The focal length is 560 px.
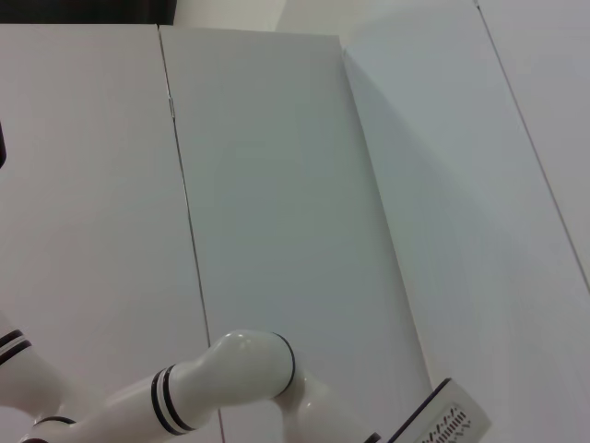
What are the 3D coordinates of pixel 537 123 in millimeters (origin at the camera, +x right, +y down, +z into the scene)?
(341, -143, 811)

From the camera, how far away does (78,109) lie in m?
1.011

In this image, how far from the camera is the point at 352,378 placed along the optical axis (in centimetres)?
103.0

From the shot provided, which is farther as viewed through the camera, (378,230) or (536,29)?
(378,230)

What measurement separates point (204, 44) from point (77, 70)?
0.836 feet

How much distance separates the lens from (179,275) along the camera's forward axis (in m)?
0.980

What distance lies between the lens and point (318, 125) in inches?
46.59

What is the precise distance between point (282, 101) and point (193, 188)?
283 millimetres

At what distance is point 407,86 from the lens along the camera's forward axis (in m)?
1.077

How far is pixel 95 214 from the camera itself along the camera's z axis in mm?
964

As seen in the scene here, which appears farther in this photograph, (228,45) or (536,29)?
(228,45)

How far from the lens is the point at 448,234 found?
1.001 m

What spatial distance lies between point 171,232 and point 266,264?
18.3 centimetres

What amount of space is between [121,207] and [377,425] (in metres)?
0.602

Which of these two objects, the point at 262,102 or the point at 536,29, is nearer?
the point at 536,29

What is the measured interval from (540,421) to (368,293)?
0.370 m

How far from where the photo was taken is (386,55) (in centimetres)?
113.1

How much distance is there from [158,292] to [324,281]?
1.023ft

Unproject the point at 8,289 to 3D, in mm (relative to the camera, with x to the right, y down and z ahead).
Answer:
(-457, 104, 881)

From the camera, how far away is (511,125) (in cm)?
85.9

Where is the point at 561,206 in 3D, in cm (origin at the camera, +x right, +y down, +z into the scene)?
(36.5, -2.3, 78.9)
